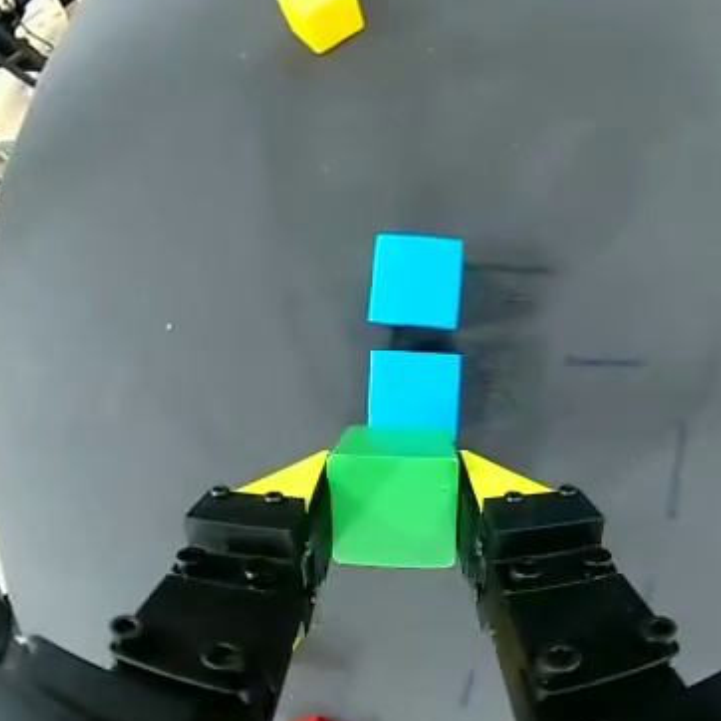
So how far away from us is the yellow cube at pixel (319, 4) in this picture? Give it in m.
The z-distance from the camera to the yellow cube at pixel (319, 4) is 0.158 m.
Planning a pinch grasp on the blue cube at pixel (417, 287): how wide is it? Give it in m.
Edge to edge, the blue cube at pixel (417, 287) spans 0.029 m.
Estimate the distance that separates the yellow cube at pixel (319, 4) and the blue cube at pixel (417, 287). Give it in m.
The yellow cube at pixel (319, 4) and the blue cube at pixel (417, 287) are 0.143 m apart.
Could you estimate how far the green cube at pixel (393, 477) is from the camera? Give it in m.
From where the picture was taken, the green cube at pixel (393, 477) is about 0.090 m away.
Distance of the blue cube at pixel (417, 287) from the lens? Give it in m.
Relative to the camera, the blue cube at pixel (417, 287) sits at a depth of 0.141 m.
